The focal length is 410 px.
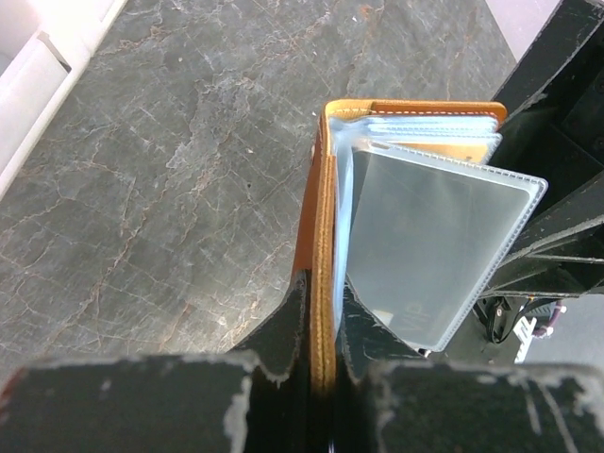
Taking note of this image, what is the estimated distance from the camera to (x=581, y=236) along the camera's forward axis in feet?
0.535

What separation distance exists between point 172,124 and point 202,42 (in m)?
0.068

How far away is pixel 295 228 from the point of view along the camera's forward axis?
1.006ft

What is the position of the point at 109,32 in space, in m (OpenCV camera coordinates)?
(-0.117, -0.119, 0.257)

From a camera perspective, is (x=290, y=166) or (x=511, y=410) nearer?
(x=511, y=410)

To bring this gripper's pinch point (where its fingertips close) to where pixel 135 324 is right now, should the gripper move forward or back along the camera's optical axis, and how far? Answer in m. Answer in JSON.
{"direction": "forward", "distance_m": 0.087}

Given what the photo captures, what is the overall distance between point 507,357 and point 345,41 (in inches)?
14.36

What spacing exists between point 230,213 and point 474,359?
28.4 cm

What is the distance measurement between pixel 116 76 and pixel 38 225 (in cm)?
10.0

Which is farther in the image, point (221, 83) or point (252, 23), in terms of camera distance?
point (252, 23)

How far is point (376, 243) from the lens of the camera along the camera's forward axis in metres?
0.137

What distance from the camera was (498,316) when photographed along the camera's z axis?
414mm

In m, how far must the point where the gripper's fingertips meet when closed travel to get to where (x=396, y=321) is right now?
0.039

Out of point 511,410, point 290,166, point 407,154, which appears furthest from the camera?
point 290,166

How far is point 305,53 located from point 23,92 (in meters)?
0.217

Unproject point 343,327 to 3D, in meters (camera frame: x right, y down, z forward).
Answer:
(0.009, 0.023, 0.091)

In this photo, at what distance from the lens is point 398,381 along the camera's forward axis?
0.032 m

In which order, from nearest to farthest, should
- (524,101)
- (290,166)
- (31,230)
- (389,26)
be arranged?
(524,101) → (31,230) → (290,166) → (389,26)

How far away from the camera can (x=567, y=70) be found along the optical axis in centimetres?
16.0

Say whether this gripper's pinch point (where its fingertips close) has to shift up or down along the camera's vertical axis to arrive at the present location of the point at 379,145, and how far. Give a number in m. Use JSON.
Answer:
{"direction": "up", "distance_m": 0.042}

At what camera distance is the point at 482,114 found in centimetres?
12.2

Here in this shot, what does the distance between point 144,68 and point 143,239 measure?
10.9 cm

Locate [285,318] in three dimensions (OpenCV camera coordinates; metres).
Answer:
(-0.004, 0.022, 0.097)

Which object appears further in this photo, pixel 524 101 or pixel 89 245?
pixel 89 245

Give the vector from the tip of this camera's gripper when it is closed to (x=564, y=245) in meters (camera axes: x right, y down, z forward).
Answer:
(0.100, -0.011, 0.011)

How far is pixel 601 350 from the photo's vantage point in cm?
55.7

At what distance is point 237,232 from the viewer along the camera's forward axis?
0.280 metres
